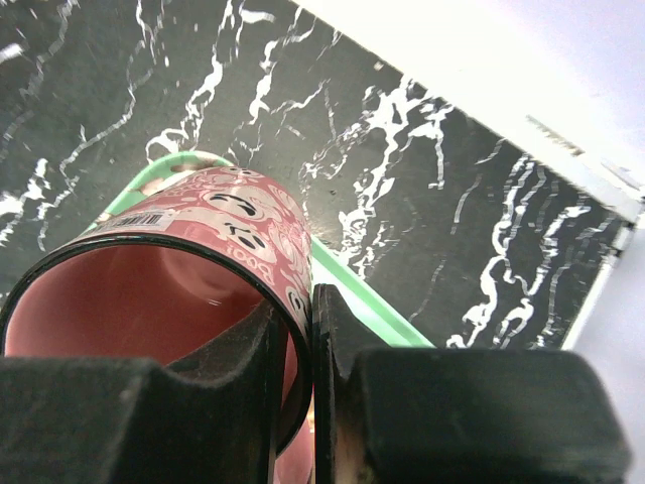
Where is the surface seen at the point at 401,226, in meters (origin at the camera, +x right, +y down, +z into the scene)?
(0.062, -0.015, 0.316)

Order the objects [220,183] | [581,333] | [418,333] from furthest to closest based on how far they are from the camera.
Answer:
[581,333] → [418,333] → [220,183]

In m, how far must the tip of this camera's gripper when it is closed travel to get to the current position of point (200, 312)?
0.057

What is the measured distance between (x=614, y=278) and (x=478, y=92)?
0.804 ft

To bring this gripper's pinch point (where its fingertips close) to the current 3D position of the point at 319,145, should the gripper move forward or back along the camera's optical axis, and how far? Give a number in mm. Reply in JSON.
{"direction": "forward", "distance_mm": 143}

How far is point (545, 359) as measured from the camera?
34mm

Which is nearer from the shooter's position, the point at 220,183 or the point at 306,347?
the point at 306,347

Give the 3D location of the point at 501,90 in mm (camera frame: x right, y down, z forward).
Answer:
(148, -129, 327)

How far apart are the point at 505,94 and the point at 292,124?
183mm

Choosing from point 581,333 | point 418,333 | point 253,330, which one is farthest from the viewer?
point 581,333

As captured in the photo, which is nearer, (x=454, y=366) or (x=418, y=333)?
(x=454, y=366)

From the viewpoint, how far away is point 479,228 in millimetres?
333

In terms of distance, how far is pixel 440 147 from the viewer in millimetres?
315

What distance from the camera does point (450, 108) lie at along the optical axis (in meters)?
0.313

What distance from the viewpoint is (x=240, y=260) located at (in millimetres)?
103

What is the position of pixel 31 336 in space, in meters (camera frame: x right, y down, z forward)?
(-0.083, 0.026, 0.112)

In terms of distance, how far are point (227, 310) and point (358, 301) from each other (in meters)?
0.148

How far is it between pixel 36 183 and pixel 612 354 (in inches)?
19.74

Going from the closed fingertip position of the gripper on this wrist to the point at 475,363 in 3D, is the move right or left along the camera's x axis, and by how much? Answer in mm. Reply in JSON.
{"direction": "right", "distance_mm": 21}

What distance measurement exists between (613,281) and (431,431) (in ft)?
1.527

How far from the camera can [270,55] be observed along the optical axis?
27.6 cm

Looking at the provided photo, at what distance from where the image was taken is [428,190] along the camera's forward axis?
31.8 cm

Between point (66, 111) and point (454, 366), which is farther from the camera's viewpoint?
point (66, 111)

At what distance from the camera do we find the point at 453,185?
32.2cm

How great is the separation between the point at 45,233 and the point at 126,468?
0.935ft

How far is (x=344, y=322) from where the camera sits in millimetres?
101

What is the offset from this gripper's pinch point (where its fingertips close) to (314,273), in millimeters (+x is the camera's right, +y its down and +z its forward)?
(2, 4, 150)
